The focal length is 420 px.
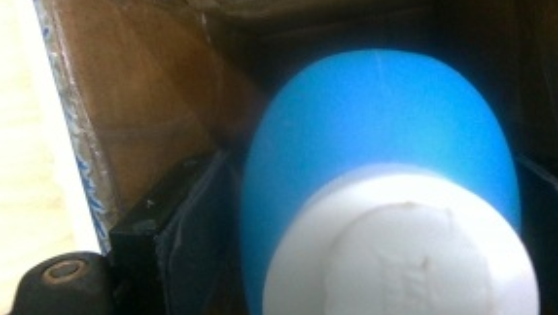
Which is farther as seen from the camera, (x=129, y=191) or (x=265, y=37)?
(x=265, y=37)

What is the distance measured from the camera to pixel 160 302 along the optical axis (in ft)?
0.221

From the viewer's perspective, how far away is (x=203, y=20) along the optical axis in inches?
5.44

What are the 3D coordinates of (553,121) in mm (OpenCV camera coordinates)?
(58, -8, 82)

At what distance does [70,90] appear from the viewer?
3.09 inches

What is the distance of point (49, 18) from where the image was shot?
77 millimetres

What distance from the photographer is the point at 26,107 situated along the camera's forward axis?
27.2 cm

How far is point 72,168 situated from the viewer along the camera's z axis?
26.4 centimetres

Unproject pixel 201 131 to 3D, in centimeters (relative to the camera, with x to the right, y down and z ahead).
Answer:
(-2.1, -0.7, 12.2)

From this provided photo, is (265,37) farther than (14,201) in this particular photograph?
No

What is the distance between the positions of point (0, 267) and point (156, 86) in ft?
0.847

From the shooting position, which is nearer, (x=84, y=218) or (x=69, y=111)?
(x=69, y=111)

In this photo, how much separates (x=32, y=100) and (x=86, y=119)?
0.734ft

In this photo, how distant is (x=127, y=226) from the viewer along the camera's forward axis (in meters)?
0.068

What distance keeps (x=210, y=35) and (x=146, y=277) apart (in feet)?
0.319

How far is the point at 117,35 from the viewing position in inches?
3.63

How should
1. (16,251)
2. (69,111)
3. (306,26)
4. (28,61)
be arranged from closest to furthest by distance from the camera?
(69,111) → (306,26) → (28,61) → (16,251)

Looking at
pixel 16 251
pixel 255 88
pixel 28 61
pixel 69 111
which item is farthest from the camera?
pixel 16 251

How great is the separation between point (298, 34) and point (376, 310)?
184 millimetres

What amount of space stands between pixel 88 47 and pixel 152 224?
38 millimetres

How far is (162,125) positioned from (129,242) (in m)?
0.041

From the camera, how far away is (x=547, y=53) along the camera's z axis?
94mm

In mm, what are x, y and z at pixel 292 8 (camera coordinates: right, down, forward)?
(6, -57, 160)
